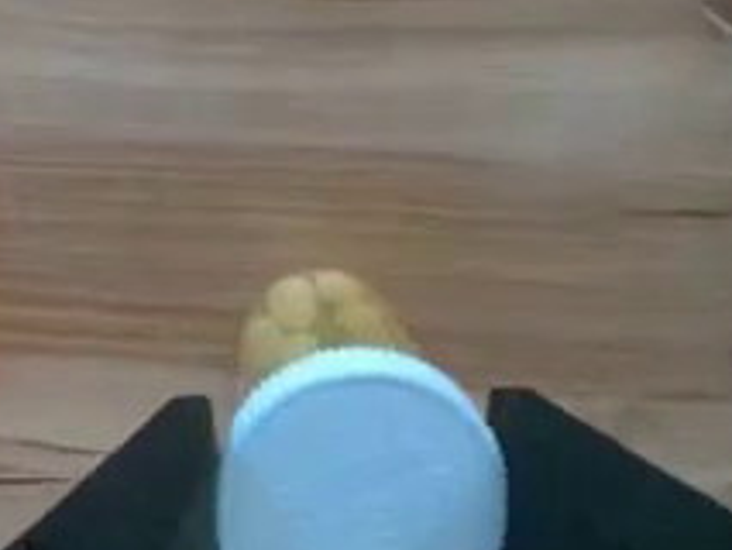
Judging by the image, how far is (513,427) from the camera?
100 millimetres

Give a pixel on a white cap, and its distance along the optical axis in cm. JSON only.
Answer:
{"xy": [359, 503], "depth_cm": 9.6}

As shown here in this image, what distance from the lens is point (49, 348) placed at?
0.523ft

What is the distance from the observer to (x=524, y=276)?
0.537 feet

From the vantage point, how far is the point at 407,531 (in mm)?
96

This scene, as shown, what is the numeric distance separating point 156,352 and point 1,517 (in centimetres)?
3.5

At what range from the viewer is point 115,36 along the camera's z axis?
0.152m

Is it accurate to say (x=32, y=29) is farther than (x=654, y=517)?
Yes

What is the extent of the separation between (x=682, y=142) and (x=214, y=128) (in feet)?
0.217

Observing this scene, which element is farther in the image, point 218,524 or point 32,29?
point 32,29

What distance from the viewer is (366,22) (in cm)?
15.5

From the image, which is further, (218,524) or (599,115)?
(599,115)

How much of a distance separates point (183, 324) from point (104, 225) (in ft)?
0.060

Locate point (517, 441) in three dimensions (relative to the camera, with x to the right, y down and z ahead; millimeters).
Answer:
(13, 14, 97)

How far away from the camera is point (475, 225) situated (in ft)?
0.531

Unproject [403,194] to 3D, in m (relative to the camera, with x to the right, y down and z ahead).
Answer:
(0.005, -0.012, 0.160)

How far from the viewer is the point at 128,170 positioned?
15.6cm

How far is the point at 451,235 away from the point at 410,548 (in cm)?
7.2
